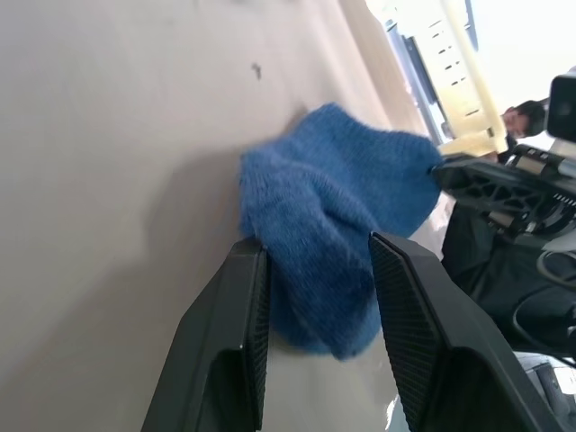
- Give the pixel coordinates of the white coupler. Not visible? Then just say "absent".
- absent
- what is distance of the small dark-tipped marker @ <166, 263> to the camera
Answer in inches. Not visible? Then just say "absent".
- absent
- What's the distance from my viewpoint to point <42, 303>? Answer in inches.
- 3 in
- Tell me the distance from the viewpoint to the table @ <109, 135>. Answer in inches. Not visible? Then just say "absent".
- 4 in
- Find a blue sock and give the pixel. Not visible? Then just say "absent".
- <347, 207>
